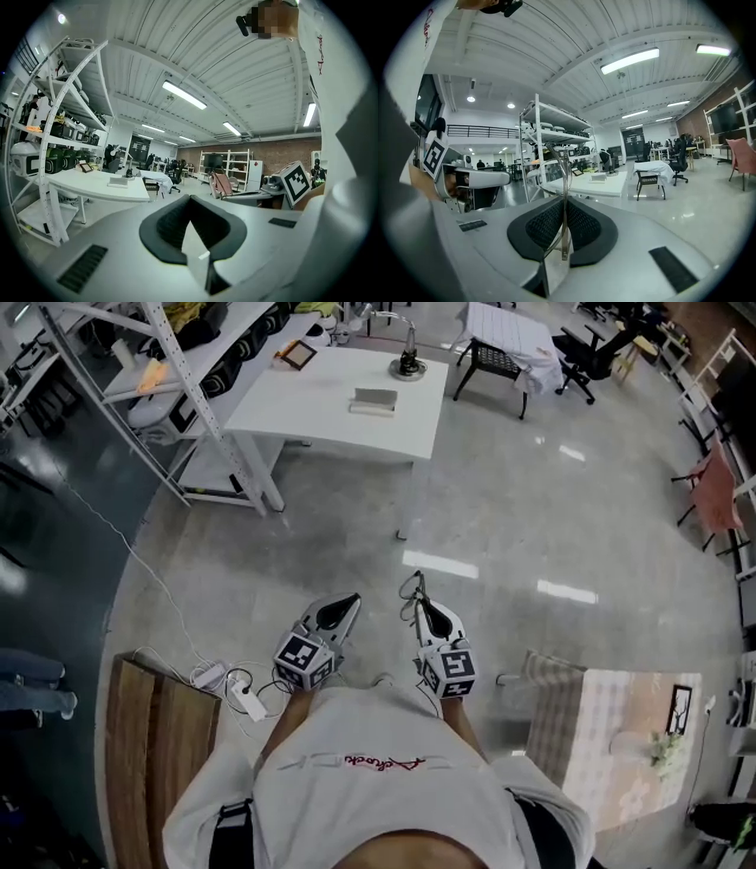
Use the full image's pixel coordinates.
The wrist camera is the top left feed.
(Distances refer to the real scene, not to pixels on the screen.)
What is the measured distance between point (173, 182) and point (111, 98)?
3616mm

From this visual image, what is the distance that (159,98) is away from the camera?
103.25 inches

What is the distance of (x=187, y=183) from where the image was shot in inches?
164.25

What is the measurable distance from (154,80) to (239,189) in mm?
5134

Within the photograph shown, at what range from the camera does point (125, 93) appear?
92.39 inches

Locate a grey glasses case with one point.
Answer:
[118,182]

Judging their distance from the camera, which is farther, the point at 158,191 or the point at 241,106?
the point at 241,106

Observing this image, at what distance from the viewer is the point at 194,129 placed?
462.8 centimetres

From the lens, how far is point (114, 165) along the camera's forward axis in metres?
1.94

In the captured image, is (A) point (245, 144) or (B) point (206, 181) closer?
(A) point (245, 144)

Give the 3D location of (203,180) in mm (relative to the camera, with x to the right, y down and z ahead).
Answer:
(897, 1864, 5125)

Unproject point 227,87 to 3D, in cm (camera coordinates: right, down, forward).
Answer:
(94.2, -148.6, 178.9)

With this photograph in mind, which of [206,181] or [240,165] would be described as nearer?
[240,165]

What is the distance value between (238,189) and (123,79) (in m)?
5.92

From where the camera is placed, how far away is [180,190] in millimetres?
3178

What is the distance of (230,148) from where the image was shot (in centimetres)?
469.7

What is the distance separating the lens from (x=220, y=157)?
4.58 meters

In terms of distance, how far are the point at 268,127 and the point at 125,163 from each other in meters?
8.05

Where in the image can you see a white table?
(88, 184)
